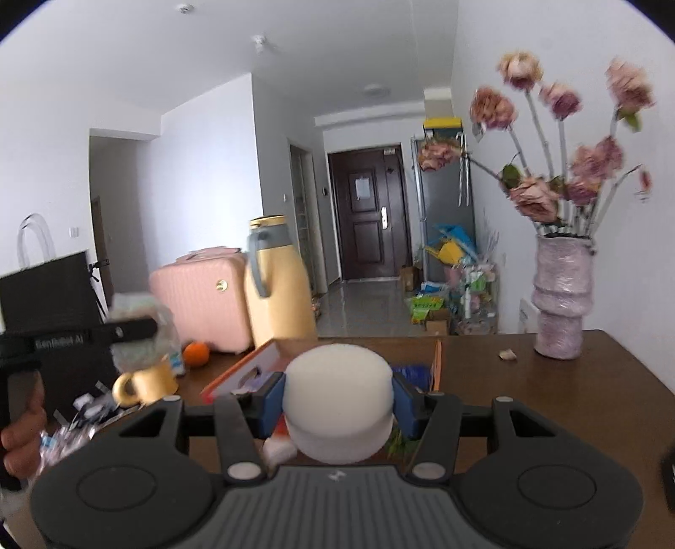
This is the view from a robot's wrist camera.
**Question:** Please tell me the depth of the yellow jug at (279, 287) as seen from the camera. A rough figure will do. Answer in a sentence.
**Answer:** The camera sees the yellow jug at (279, 287) at a depth of 61cm.

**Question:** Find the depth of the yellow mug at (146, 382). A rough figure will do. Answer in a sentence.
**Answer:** The range from the camera to the yellow mug at (146, 382) is 51cm.

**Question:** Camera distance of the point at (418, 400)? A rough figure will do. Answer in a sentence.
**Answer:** From where the picture was taken, the point at (418, 400) is about 10cm away.

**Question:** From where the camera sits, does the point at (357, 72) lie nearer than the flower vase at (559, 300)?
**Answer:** no

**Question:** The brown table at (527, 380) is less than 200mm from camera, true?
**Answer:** no

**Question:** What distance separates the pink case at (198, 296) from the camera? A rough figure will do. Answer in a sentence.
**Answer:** From the viewpoint of this photo, the pink case at (198, 296) is 70cm away.

